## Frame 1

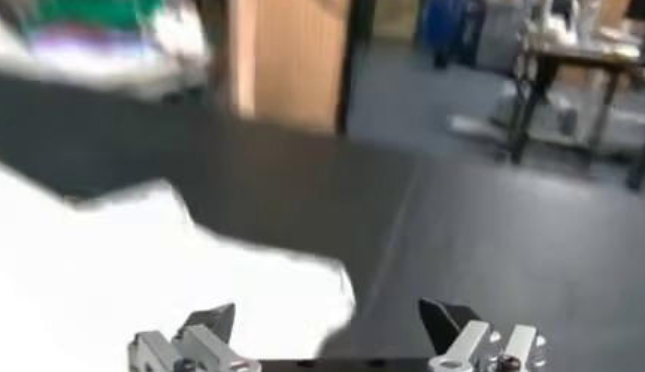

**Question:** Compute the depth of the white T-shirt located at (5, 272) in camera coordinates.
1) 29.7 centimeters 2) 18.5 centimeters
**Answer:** 1

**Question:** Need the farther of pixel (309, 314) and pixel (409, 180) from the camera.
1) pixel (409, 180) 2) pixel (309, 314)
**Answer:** 1

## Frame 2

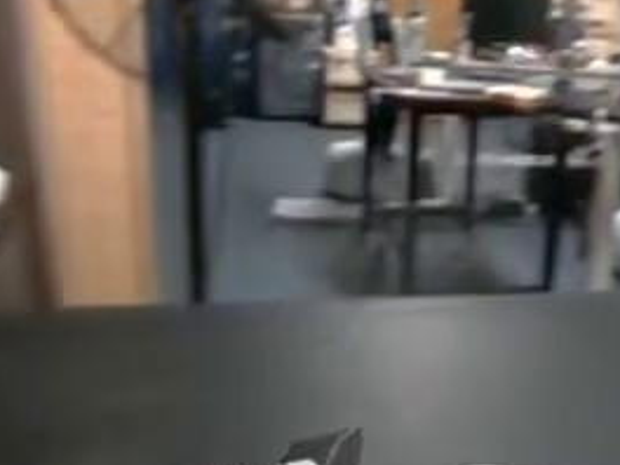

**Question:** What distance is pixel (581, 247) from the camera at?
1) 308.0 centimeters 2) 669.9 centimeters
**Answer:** 1

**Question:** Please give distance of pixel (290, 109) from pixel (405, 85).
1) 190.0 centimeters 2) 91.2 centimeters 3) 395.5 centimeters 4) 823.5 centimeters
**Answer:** 3

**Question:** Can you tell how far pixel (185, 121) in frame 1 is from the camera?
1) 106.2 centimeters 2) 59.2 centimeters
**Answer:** 2

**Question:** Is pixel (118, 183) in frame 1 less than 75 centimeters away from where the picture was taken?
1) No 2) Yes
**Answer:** 2

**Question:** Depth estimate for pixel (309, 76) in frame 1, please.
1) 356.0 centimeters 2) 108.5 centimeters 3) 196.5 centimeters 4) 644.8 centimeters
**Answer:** 3

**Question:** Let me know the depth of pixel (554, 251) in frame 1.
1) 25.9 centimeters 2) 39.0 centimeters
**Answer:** 2

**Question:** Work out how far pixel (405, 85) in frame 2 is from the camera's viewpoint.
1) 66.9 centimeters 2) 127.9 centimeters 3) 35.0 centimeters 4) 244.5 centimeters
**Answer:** 4

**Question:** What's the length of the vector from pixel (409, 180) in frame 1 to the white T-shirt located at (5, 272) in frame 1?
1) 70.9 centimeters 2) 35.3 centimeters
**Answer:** 2

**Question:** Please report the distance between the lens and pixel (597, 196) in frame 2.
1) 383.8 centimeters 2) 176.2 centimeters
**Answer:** 2

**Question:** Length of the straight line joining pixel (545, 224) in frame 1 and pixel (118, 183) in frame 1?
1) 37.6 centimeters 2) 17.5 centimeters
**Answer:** 1

